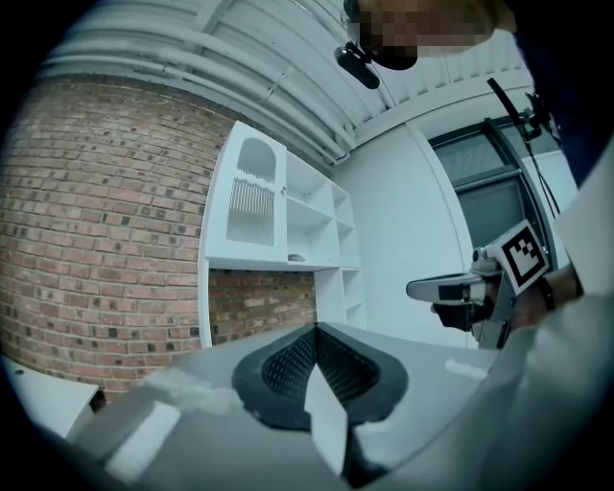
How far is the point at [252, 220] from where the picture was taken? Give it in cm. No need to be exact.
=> 51
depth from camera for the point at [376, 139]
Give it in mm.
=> 1328
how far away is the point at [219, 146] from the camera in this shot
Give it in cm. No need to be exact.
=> 73
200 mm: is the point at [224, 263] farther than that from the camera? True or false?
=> True.
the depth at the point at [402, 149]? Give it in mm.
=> 1130
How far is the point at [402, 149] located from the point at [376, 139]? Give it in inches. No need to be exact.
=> 14
